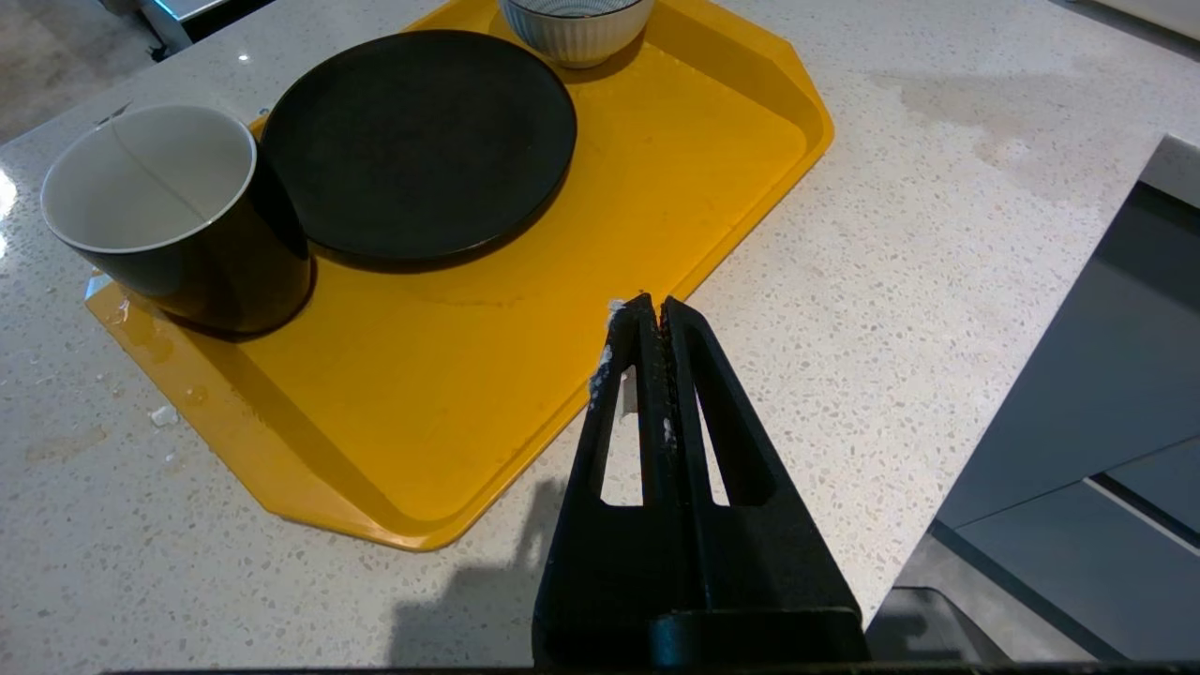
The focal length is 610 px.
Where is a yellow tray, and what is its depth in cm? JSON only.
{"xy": [750, 85], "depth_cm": 43.0}
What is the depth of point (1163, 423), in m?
0.599
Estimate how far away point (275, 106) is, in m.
0.388
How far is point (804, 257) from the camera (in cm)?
37.1
